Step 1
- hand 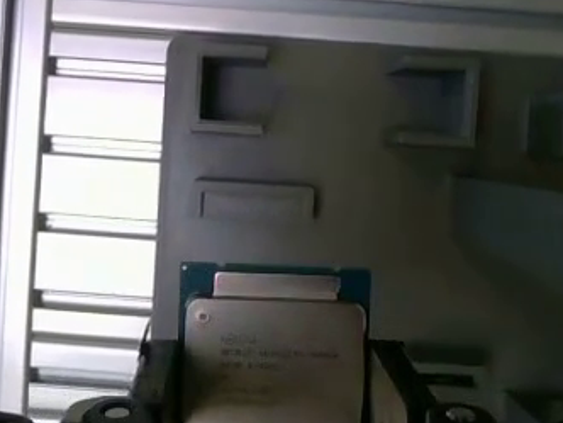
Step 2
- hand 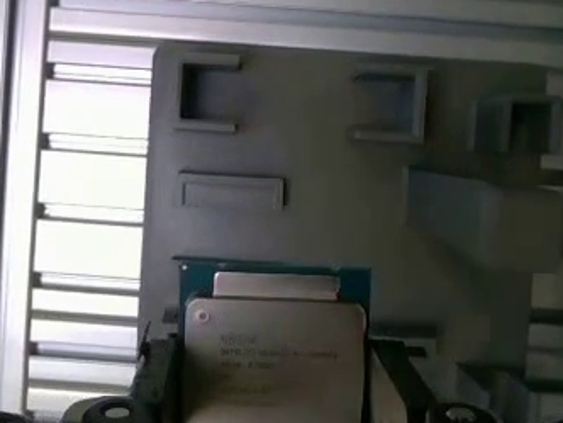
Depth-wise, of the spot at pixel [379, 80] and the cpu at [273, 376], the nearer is the cpu at [273, 376].
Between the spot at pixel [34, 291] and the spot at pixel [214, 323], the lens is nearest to the spot at pixel [214, 323].
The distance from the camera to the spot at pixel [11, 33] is 36 cm.
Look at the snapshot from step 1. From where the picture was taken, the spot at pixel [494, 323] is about 35 cm away.
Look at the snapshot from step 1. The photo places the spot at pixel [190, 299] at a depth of 16 cm.
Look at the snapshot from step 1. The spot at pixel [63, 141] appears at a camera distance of 33 cm.
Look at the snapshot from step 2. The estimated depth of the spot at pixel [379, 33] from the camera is 37 cm.
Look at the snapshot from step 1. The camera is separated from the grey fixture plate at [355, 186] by 34 cm.
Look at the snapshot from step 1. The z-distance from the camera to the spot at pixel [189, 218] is 33 cm.
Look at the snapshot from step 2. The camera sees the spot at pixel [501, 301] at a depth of 39 cm.
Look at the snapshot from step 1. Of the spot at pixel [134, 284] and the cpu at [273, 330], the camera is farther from the spot at pixel [134, 284].
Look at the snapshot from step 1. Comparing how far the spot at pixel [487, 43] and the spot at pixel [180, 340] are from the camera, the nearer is the spot at pixel [180, 340].
